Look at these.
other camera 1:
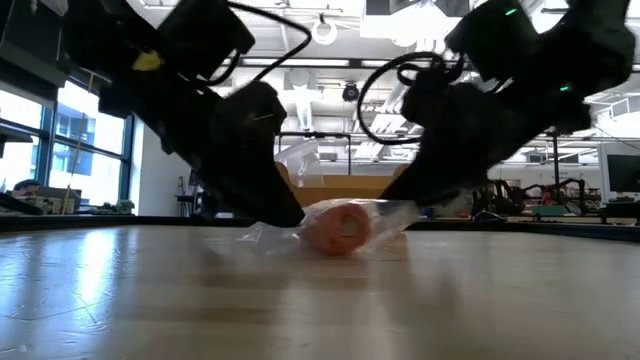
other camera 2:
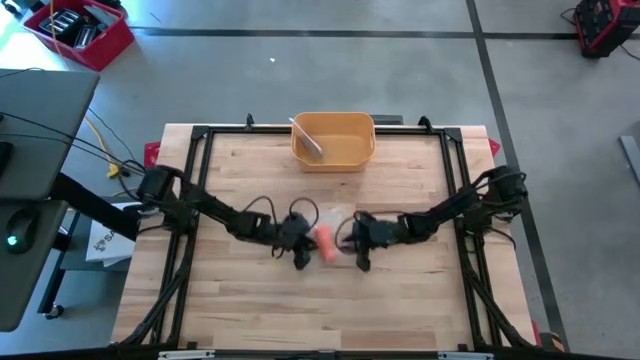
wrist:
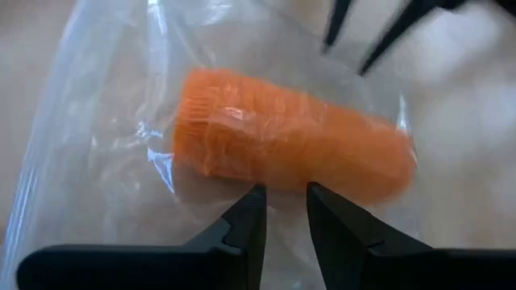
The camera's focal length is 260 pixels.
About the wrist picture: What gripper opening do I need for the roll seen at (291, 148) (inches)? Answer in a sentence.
Edge to edge, the roll seen at (291, 148) spans 1.7 inches.
